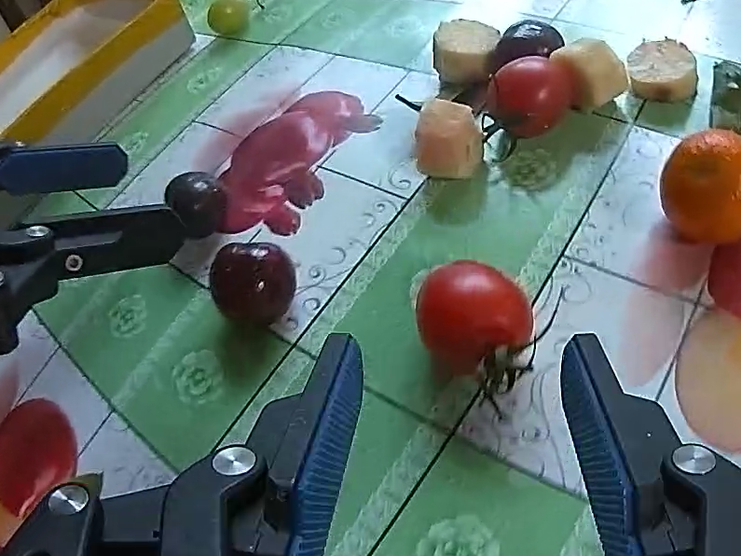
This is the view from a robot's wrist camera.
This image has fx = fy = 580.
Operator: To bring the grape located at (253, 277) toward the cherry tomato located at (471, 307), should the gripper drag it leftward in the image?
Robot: No
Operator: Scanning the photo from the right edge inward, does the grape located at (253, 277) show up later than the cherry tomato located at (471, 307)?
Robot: Yes
